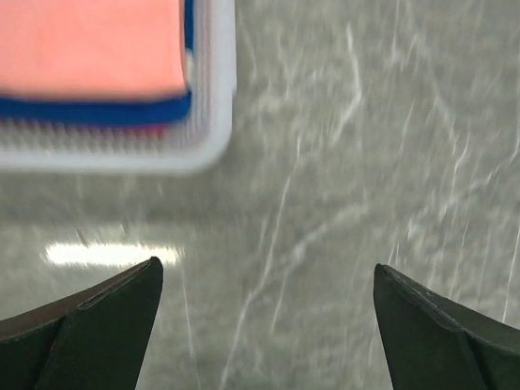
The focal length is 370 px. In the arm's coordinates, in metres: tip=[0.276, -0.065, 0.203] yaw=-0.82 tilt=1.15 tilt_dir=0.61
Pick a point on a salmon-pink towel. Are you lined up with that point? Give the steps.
Salmon-pink towel: pixel (52, 50)
Where the gripper would land if lowered straight down: (210, 296)
Error right in the image ≈ -0.131 m
Error up in the image ≈ 0.162 m
Image right, in the arm's axes = (cos(yaw), sin(yaw)) = (cos(-0.82), sin(-0.82)) = (0.682, -0.731)
Image up, in the arm's axes = (-sin(yaw), cos(yaw)) = (0.731, 0.682)
Move = error right · image right + error up · image up = -0.131 · (0.682, -0.731) + 0.162 · (0.731, 0.682) = (0.029, 0.206) m
New position = tip + move = (0.276, -0.065) + (0.029, 0.206) = (0.305, 0.141) m
Distance to move = √(0.029² + 0.206²) = 0.208 m
Lined up (within 0.02 m)? 0.208 ≥ 0.02, so no
